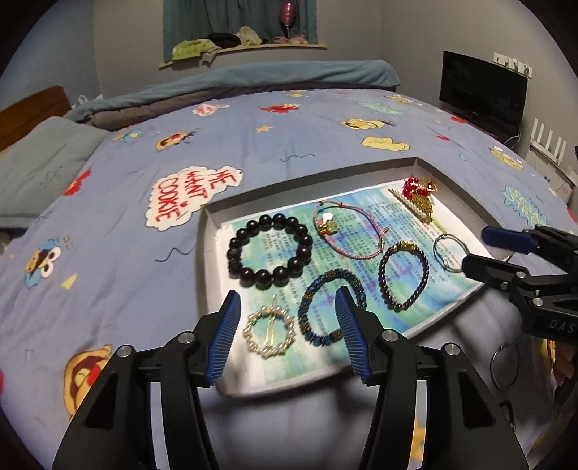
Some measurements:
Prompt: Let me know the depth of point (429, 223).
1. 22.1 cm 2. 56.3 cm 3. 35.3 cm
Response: 1

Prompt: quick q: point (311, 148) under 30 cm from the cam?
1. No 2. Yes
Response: 1

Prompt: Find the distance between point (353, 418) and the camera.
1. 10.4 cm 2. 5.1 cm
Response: 1

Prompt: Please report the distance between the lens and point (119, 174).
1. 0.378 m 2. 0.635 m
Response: 1

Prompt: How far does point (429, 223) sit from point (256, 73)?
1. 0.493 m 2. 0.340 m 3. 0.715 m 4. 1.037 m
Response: 4

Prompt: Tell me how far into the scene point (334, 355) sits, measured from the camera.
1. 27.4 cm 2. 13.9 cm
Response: 2

